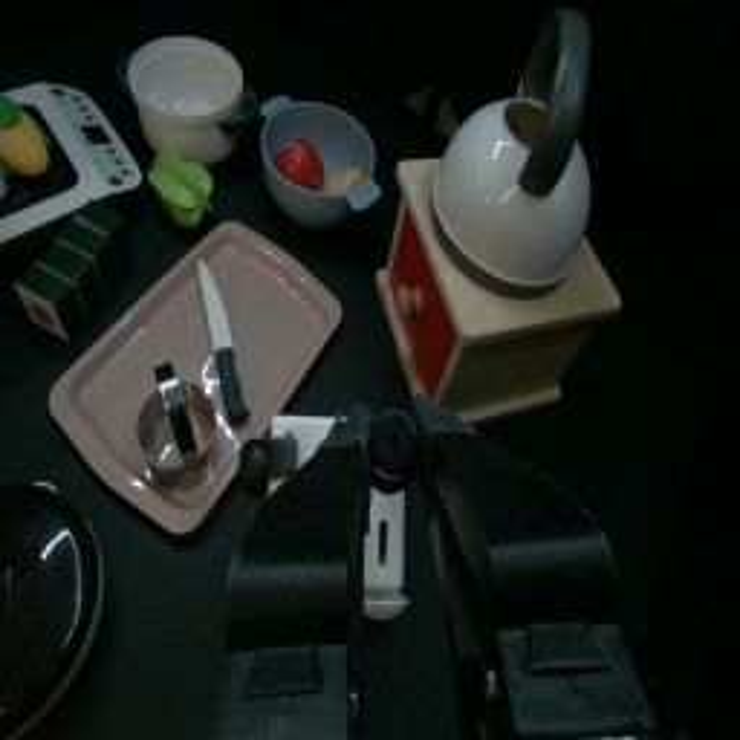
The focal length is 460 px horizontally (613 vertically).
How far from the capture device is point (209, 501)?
1.102ft

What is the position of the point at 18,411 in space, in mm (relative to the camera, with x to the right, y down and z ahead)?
(-276, 26, 351)

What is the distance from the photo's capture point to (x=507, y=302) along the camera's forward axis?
341mm

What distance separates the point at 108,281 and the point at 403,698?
0.362 metres

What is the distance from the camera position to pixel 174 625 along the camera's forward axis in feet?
0.998

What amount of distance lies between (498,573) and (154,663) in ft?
0.977

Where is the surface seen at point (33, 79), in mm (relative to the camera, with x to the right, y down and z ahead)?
(-398, -254, 529)

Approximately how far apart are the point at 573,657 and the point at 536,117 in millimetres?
330

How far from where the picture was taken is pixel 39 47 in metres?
0.558

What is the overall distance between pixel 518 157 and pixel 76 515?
0.347 m

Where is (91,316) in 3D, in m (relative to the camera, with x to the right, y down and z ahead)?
(-0.250, -0.034, 0.401)

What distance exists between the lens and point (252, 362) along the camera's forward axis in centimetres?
40.6

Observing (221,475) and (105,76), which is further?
(105,76)

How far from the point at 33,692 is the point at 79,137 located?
38.8 cm

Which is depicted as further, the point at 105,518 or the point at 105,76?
the point at 105,76

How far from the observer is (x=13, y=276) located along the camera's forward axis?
0.402 meters

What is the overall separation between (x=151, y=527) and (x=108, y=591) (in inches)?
1.58

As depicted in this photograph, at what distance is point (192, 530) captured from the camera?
32.5cm

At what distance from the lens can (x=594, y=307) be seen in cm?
35.6

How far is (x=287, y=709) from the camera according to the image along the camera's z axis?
67mm

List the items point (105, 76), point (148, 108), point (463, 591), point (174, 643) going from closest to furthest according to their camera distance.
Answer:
1. point (463, 591)
2. point (174, 643)
3. point (148, 108)
4. point (105, 76)

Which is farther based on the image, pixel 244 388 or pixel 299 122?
pixel 299 122

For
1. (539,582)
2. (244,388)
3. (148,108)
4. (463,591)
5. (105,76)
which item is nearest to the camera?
(539,582)
